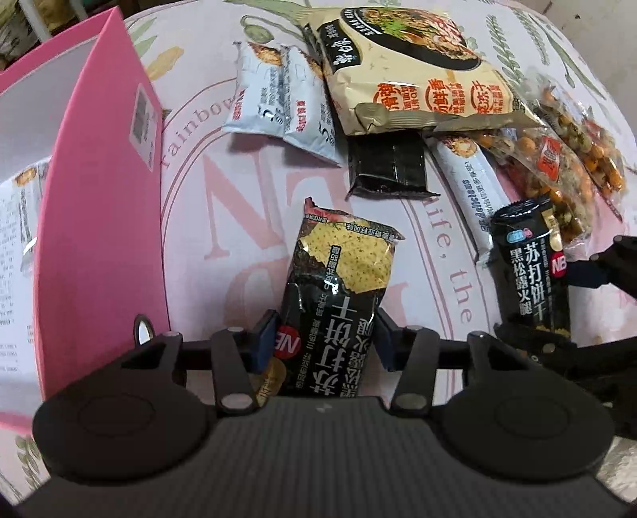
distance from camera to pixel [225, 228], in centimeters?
17.6 centimeters
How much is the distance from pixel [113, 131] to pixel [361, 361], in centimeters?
16.6 centimeters
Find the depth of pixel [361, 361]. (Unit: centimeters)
13.7 centimeters
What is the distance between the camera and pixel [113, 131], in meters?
0.110 meters
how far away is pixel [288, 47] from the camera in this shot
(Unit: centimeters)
18.4 centimeters
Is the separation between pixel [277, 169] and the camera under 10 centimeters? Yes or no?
no
